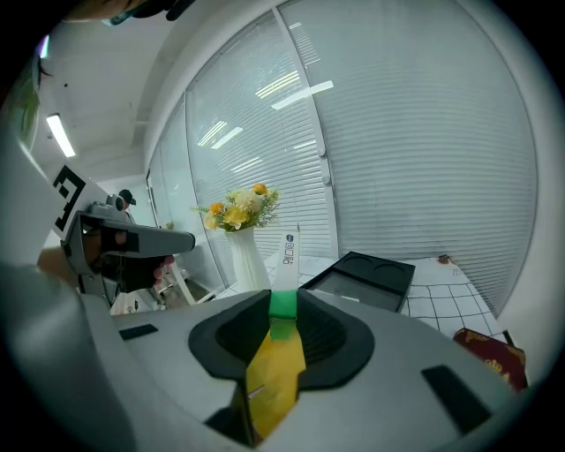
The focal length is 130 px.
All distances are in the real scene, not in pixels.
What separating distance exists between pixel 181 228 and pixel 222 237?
0.995m

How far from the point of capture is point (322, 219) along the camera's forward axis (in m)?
0.554

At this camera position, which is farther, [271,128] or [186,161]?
[186,161]

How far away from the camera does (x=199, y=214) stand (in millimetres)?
1105

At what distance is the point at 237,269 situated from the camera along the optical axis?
32.2 cm

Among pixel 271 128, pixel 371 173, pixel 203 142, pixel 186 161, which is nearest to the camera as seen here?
pixel 371 173

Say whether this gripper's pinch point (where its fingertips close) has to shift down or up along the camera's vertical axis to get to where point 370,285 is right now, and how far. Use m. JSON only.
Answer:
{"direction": "down", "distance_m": 0.089}

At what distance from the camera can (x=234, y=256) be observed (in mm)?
321

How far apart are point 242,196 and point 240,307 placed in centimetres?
27.0

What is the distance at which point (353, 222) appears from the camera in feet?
1.603

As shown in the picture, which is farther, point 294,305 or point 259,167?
point 259,167

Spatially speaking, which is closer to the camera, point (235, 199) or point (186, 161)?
point (235, 199)

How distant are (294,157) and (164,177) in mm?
2080

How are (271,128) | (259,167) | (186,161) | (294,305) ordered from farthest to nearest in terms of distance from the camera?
(186,161) → (259,167) → (271,128) → (294,305)

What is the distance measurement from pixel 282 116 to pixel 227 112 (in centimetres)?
43.4

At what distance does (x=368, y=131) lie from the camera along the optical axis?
14.50 inches

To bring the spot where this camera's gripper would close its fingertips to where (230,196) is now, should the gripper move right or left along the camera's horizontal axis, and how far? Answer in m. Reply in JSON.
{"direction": "left", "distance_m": 0.126}

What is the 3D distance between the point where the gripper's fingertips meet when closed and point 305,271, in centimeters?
42.3

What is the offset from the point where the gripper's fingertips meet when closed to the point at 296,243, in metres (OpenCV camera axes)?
(0.020, -0.033, 0.035)

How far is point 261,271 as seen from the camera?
0.336 m

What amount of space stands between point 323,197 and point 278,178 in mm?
232

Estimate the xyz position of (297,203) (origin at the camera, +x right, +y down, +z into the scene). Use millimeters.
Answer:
(62, -96, 596)

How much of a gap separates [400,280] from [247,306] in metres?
0.335

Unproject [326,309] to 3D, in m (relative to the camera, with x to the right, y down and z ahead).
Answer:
(0.025, 0.050, 0.069)

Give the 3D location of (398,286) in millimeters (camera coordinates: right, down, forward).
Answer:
(246, 133, 218)

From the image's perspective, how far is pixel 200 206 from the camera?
1070 mm

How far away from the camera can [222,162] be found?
30.72 inches
